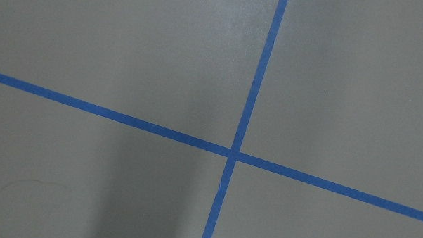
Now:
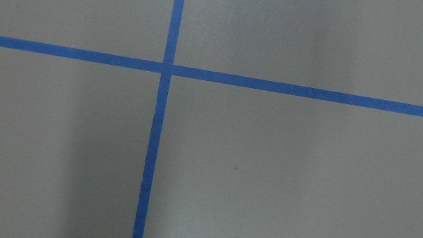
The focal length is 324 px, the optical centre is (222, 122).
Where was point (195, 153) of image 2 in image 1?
[247, 233]
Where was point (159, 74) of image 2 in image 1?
[226, 158]
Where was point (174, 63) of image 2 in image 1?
[240, 150]
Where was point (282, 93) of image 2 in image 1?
[329, 190]
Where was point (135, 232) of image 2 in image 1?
out of view
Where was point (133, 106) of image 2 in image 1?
[199, 183]
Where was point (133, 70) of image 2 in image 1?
[205, 152]
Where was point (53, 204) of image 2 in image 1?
out of view
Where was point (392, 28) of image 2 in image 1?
out of view
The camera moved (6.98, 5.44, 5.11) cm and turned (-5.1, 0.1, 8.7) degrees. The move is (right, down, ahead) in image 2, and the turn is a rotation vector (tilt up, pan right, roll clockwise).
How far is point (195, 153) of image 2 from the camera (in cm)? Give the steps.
Match in image 1: (247, 233)
Lens distortion: small
Without the rotation = (247, 233) rotated by (5.1, -0.1, -8.7) degrees = (260, 197)
Disparity in x = 260 − 195 = 65 px
Pixels from centre = 260 − 222 = 38 px
Depth = (focal length × move right − pixels from centre × move ahead) ÷ disparity = (324 × 6.98 − 38 × 5.11) ÷ 65 = (2261.52 − 194.18) ÷ 65 = 2067.34 ÷ 65 = 31.8 cm
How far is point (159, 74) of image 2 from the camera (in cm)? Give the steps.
Match in image 1: (226, 158)
Lens distortion: small
Without the rotation = (226, 158) rotated by (5.1, -0.1, -8.7) degrees = (229, 128)
Disparity in x = 229 − 159 = 70 px
Pixels from centre = 229 − 222 = 7 px
Depth = (focal length × move right − pixels from centre × move ahead) ÷ disparity = (324 × 6.98 − 7 × 5.11) ÷ 70 = (2261.52 − 35.77) ÷ 70 = 2225.75 ÷ 70 = 31.8 cm
